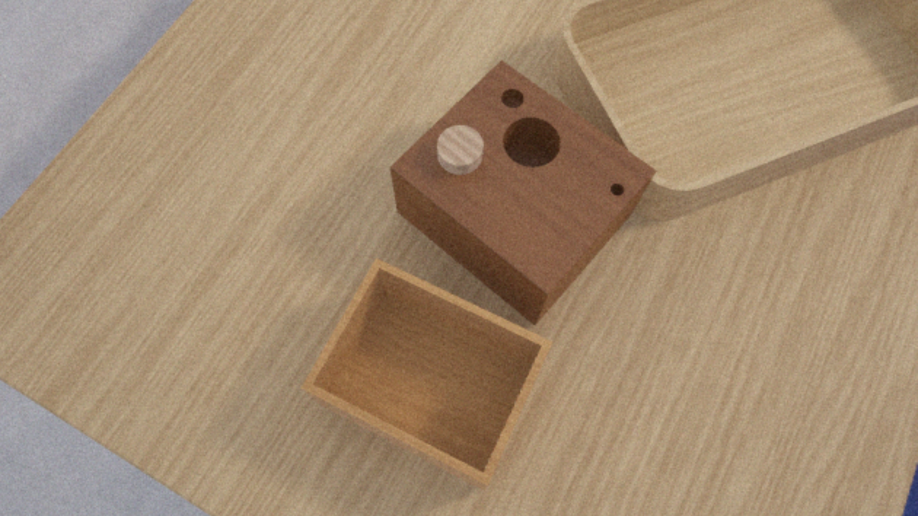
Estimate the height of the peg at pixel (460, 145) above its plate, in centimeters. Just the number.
1.3
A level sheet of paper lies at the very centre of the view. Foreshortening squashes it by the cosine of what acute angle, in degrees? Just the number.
21
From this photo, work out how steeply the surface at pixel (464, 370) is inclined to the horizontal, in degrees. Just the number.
0
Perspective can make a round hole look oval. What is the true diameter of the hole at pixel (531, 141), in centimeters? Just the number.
4.1
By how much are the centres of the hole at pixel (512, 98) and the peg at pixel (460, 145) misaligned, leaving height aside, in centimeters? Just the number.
6.0
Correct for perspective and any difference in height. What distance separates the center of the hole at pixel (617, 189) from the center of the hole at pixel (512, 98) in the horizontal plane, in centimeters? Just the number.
10.1
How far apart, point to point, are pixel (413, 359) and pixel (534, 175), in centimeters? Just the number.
15.6
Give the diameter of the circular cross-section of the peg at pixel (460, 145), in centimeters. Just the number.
3.1
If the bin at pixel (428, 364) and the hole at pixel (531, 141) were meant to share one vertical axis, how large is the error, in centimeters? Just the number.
17.1
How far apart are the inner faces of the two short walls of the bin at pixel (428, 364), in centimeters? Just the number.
11.9
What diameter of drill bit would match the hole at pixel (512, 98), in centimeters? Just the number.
1.7
